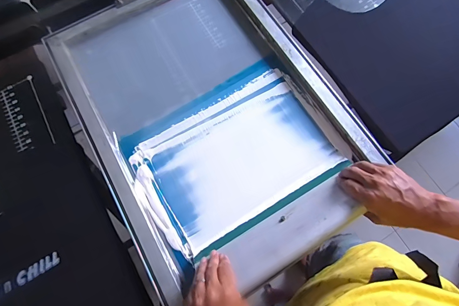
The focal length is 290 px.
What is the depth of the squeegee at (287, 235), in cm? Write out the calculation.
Endpoints: (237, 287), (360, 206)
Actual span: about 24.1 cm
Span in the image = sqrt((360 - 237)^2 + (287 - 206)^2) = 147 px
Distance = focal length * actual span / span in the image = 290 * 24.1 / 147 = 47.5 cm
